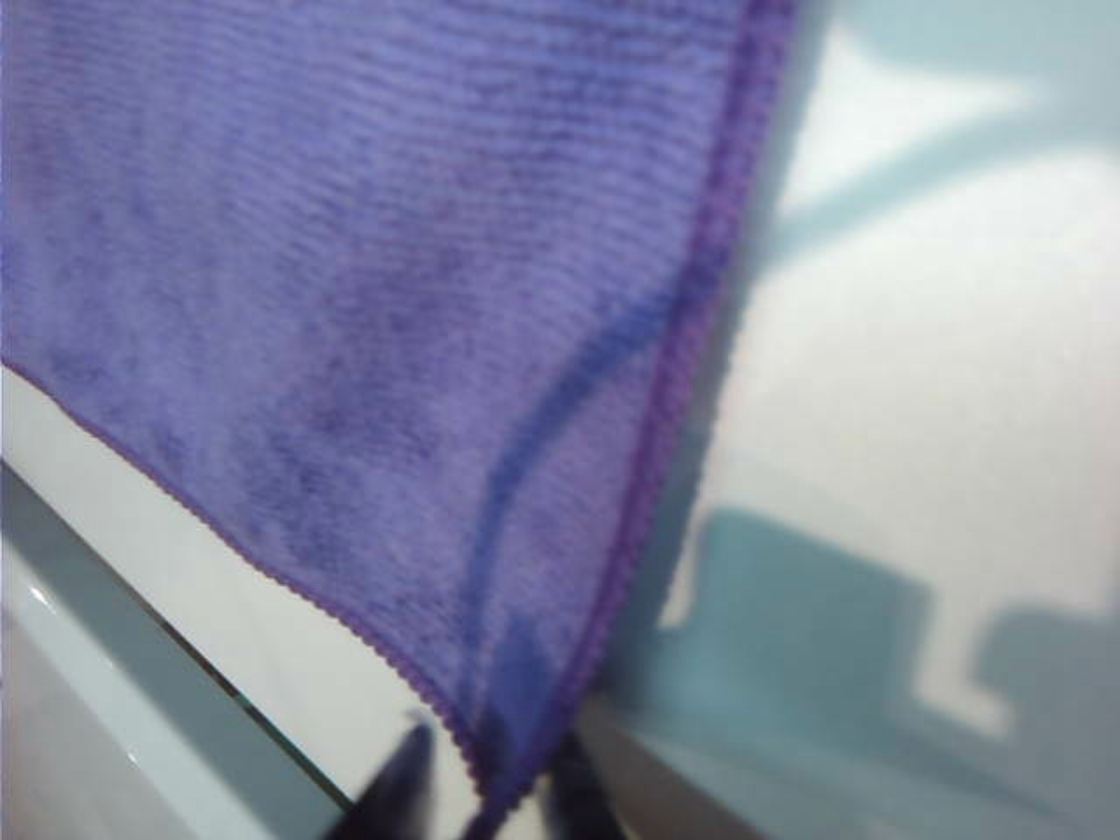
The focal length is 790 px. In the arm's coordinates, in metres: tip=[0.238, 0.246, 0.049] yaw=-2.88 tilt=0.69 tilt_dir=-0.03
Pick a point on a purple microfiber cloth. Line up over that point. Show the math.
Purple microfiber cloth: pixel (368, 266)
Where the gripper would land: (551, 683)
Gap right in the picture: about -0.027 m
Gap up in the picture: about 0.052 m
Picture right, in the arm's axes = (cos(yaw), sin(yaw)) = (cos(-2.88), sin(-2.88)) = (-0.966, -0.259)
Picture up, in the arm's axes = (-sin(yaw), cos(yaw)) = (0.259, -0.966)
Move = gap right * picture right + gap up * picture up = -0.027 * (-0.966, -0.259) + 0.052 * (0.259, -0.966) = (0.040, -0.043) m
Target = tip + move = (0.238, 0.246) + (0.040, -0.043) = (0.278, 0.203) m
Distance to move = sqrt(0.040^2 + (-0.043)^2) = 0.059 m
Already lined up (within 0.02 m)? 0.059 >= 0.02, so no
